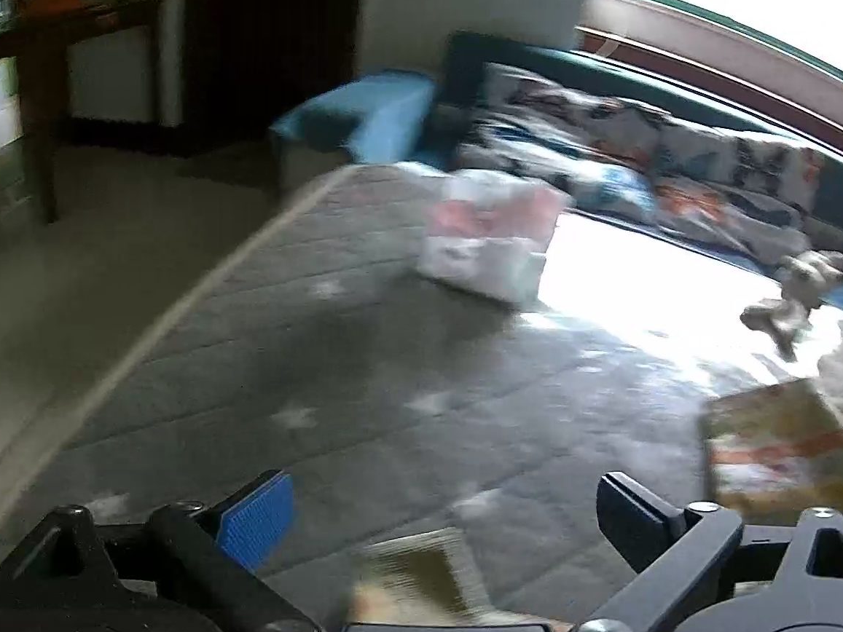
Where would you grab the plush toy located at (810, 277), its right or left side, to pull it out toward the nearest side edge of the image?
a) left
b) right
b)
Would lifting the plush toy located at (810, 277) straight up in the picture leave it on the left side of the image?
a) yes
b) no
b)
